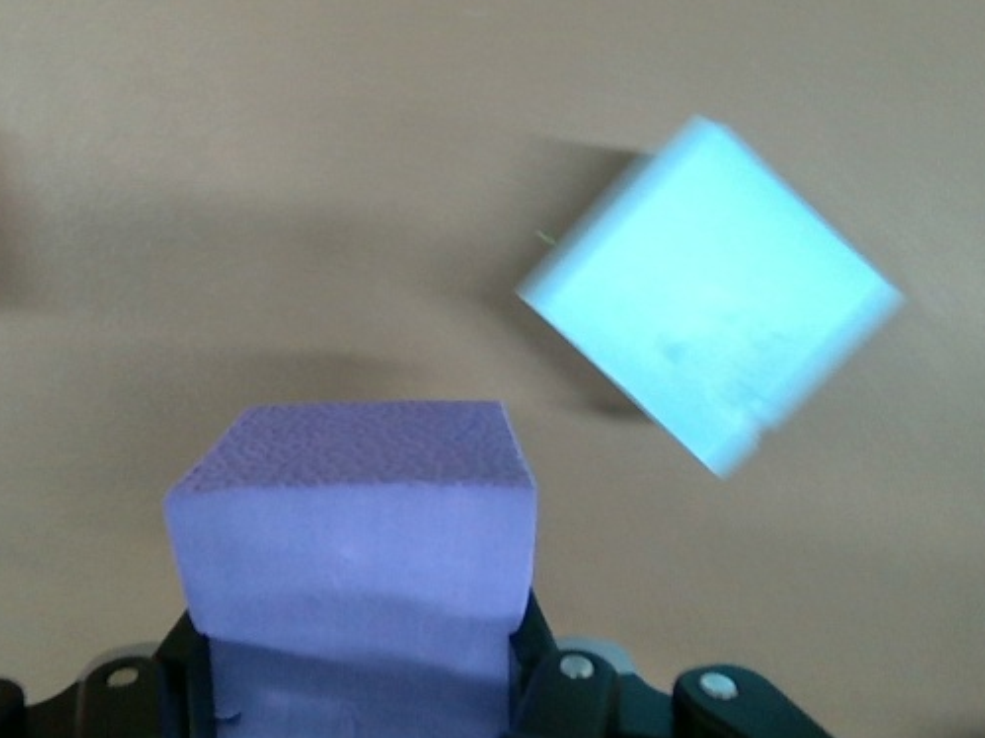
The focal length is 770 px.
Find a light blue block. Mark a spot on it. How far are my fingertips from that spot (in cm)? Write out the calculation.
Where the fingertips would meet: at (369, 596), depth ≈ 16.4 cm
Light blue block: at (701, 285), depth ≈ 18.1 cm
Forward = object depth - fingertip depth = 18.1 - 16.4 = 1.7 cm
Right of the fingertips ≈ 7.8 cm
Down from the fingertips ≈ -6.8 cm
Distance = sqrt(forward^2 + right^2 + down^2) = sqrt(1.7^2 + 7.8^2 + (-6.8)^2) = 10.5 cm
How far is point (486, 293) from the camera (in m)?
0.244
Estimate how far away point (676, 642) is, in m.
0.250
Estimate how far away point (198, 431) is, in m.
0.256
